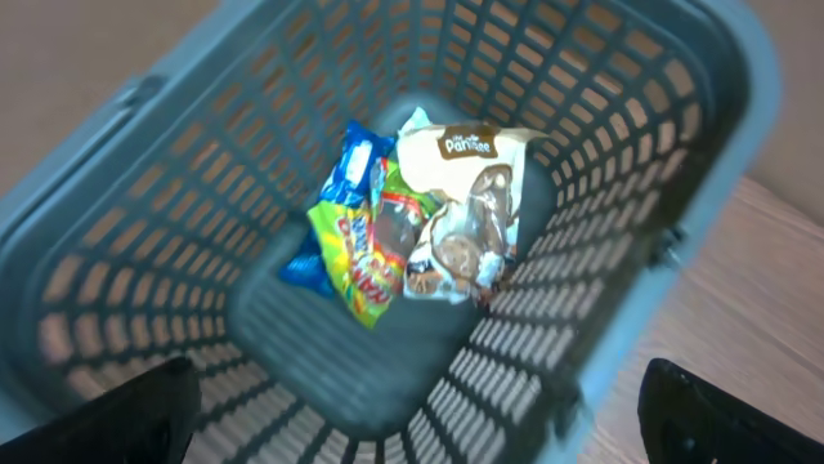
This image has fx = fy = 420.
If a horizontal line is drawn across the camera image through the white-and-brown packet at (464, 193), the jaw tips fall below it.
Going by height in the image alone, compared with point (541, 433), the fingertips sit higher.
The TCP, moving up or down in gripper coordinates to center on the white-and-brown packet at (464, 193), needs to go 7.5 cm down.
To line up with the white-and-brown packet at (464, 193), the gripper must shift right.
